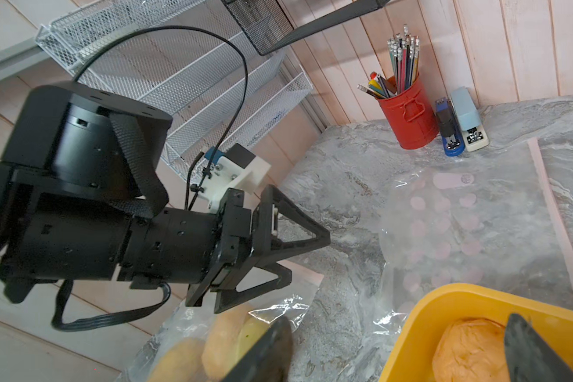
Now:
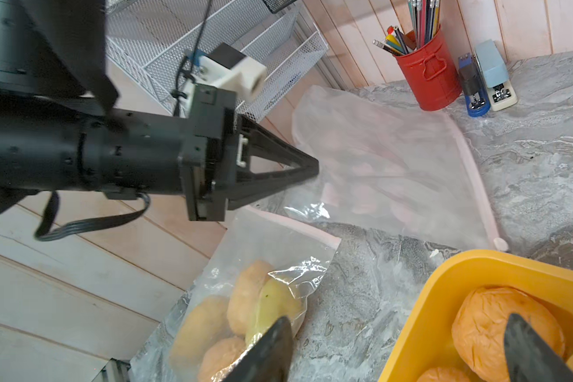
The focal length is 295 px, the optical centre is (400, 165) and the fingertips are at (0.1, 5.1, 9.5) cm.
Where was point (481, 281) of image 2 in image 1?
[459, 314]
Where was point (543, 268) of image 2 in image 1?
[515, 300]
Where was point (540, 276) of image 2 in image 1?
[512, 307]
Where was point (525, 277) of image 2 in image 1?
[499, 309]
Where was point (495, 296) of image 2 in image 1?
[472, 328]
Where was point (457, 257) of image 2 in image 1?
[437, 291]
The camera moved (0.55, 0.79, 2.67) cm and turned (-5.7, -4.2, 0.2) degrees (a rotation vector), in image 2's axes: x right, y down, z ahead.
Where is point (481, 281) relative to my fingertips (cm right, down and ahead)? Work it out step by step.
Match in image 1: (459, 314)
Lens distortion: small
Corrected for the turn = (459, 314) rotated by (5.7, 4.2, -0.2) degrees = (479, 281)
Disparity in x = 479 - 481 = -2 px, too small to triangulate
Estimated depth ~ 26.4 cm
Right of the camera ~ 7.2 cm
Down from the camera ~ 9.7 cm
From the fingertips = (right, down, depth) - fingertips = (7.2, 9.7, 26.4) - (0.1, 5.1, 9.5) = (7.1, 4.6, 16.9) cm
Between the fingers? no
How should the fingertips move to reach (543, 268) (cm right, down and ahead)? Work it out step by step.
Match in image 1: (515, 300)
Lens distortion: small
Corrected for the turn = (515, 300) rotated by (5.7, 4.2, -0.2) degrees = (536, 269)
Disparity in x = 536 - 543 = -7 px, too small to triangulate
Estimated depth ~ 22.0 cm
Right of the camera ~ 10.7 cm
Down from the camera ~ 7.2 cm
From the fingertips = (right, down, depth) - fingertips = (10.7, 7.2, 22.0) - (0.1, 5.1, 9.5) = (10.6, 2.1, 12.5) cm
Between the fingers? no
